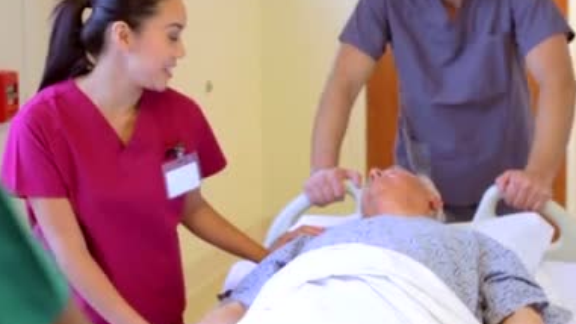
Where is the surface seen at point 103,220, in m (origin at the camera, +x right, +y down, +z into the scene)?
(-0.34, 0.11, 2.16)

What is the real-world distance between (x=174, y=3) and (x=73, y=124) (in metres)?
0.31

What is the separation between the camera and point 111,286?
211 cm

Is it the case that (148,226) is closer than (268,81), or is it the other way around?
(148,226)

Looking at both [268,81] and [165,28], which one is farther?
[268,81]

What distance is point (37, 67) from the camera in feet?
10.3

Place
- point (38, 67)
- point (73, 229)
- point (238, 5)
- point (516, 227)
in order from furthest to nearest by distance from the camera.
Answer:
point (238, 5)
point (38, 67)
point (516, 227)
point (73, 229)

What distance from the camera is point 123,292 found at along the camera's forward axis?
2.23m

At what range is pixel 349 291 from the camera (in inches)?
79.9

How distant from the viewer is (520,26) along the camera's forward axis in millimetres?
2829

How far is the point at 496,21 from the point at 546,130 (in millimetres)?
290

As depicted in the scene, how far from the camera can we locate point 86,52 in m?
2.25

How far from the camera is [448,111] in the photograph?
2.94 meters

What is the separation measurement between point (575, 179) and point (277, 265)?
10.5ft

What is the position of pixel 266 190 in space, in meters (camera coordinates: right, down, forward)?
(-0.10, 0.13, 5.56)

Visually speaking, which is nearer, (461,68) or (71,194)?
(71,194)

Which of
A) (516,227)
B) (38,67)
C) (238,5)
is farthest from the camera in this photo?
(238,5)

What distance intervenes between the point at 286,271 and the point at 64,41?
609 millimetres

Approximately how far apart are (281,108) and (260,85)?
14 centimetres

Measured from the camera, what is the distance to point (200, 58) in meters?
4.59

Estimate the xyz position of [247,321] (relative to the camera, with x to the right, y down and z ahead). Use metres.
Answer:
(-0.07, 0.27, 2.03)

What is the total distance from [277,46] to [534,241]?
306cm

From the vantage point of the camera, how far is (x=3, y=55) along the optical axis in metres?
2.96
